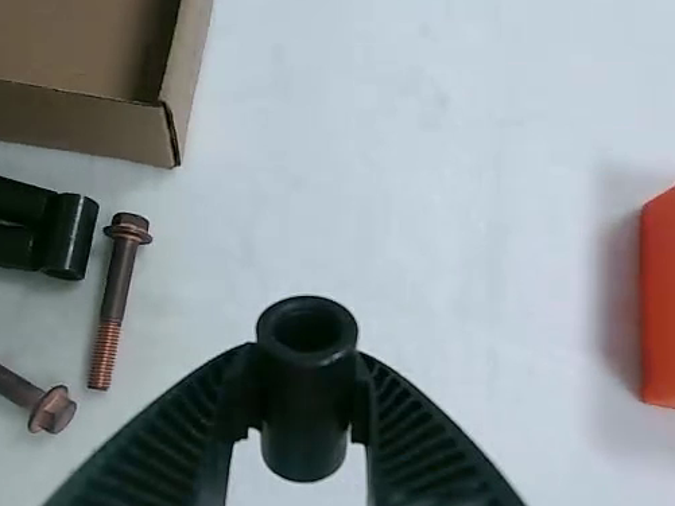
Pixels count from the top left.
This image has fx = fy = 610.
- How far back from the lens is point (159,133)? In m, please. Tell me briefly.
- In camera coordinates, point (159,133) has a depth of 0.250 m.
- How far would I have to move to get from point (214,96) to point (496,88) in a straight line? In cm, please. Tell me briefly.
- A straight line from point (214,96) to point (496,88) would be 14.2 cm long.
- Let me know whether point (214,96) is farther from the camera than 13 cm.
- yes
